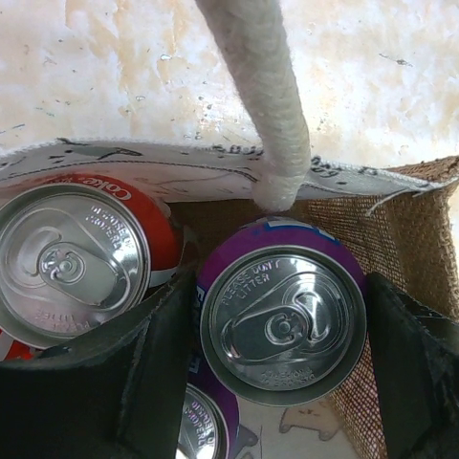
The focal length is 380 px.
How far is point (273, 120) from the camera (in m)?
0.065
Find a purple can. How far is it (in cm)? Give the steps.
Location: (282, 317)
Endpoints: (277, 217), (285, 405)
Span in the image = √((285 - 277)² + (405 - 217)²) = 188 px
Real span ≈ 6.2 cm
Depth = focal length × real span / span in the image = 380 × 6.2 / 188 = 12.5 cm
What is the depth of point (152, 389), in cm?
9.1
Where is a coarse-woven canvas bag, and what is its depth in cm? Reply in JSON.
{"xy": [212, 155], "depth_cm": 10.0}
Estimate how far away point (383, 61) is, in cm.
26.5
